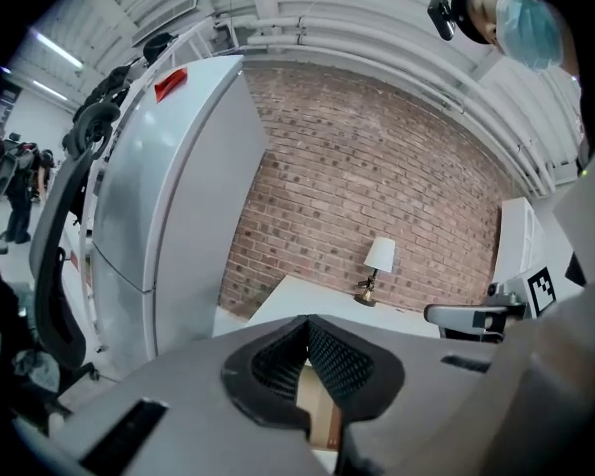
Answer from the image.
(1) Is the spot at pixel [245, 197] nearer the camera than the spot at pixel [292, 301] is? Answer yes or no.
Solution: No.
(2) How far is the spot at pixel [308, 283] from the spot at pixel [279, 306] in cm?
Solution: Approx. 41.0 centimeters.
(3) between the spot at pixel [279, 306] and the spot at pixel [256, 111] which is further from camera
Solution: The spot at pixel [256, 111].
